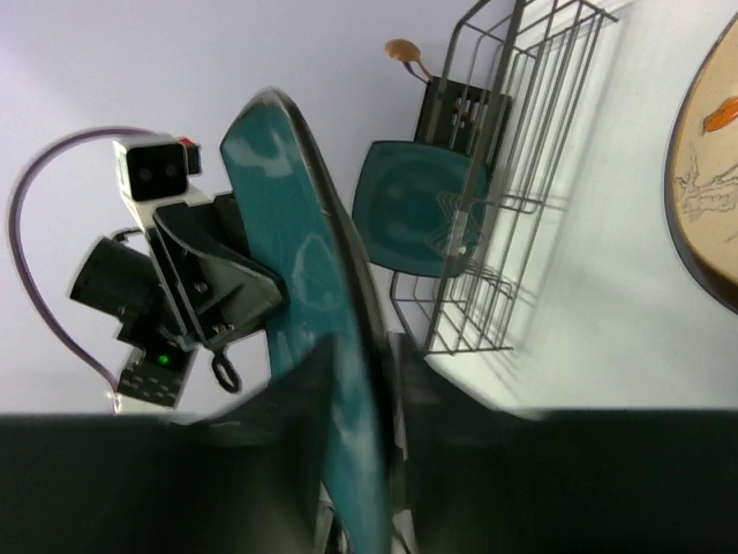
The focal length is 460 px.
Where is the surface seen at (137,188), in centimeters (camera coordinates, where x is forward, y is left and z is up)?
(31.3, 15.8, 6.0)

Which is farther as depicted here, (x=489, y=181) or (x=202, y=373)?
(x=202, y=373)

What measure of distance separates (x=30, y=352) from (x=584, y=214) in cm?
89.1

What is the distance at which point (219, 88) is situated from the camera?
731mm

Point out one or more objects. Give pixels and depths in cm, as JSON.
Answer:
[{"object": "small black caddy", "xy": [461, 110], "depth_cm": 65.3}]

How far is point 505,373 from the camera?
530mm

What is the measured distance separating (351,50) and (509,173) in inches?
13.15

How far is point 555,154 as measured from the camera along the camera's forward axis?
513 mm

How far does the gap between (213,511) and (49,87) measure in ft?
2.891

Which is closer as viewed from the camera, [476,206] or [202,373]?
[476,206]

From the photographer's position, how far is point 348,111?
75.9 centimetres

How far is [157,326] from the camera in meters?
0.377

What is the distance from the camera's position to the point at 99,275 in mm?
341

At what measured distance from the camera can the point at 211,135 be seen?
74.6 centimetres

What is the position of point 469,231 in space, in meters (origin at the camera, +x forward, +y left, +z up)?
(0.633, -0.146, 0.061)

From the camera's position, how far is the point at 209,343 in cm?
29.0

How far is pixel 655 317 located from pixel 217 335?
0.307 meters

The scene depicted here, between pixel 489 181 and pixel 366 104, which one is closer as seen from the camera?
pixel 489 181
